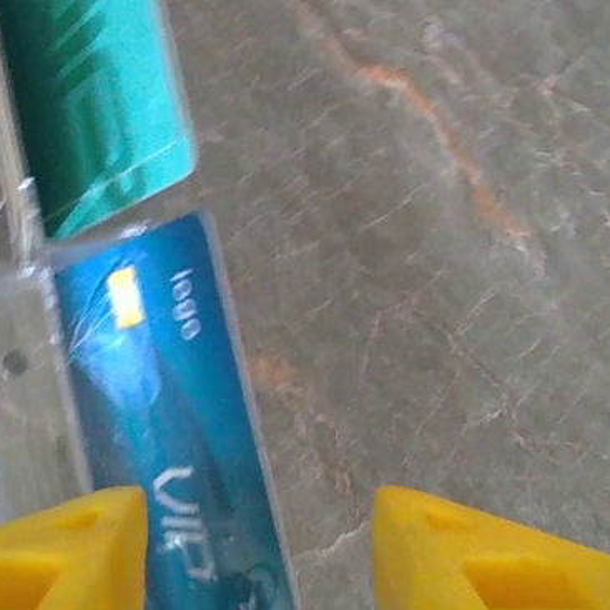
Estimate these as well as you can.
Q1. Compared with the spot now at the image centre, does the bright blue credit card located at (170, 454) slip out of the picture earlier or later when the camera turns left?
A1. later

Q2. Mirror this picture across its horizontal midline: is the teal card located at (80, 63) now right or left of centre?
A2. left

